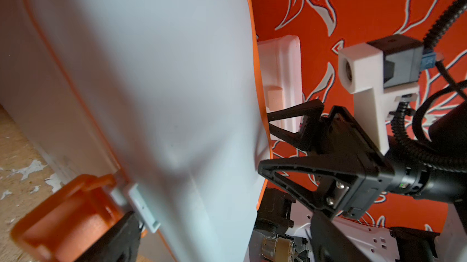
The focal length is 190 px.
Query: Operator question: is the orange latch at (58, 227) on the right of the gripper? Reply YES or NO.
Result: NO.
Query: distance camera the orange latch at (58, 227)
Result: About 8.0cm.
